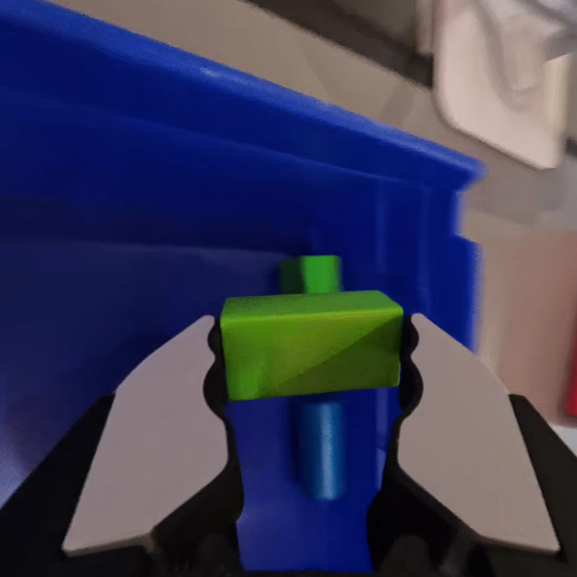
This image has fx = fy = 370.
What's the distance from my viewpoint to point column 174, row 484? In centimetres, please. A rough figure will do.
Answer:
7 cm
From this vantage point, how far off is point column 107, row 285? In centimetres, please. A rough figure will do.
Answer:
18 cm
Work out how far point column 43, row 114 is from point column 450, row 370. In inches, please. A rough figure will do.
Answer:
5 in
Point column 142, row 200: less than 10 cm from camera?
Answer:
no
